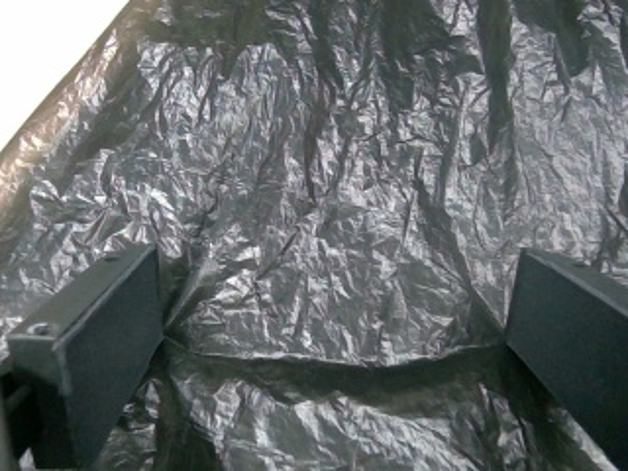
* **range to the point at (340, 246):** 11.8 cm
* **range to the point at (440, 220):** 12.2 cm
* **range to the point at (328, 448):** 9.9 cm
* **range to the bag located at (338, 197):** 12.3 cm
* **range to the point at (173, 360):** 9.4 cm
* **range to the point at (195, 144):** 12.8 cm
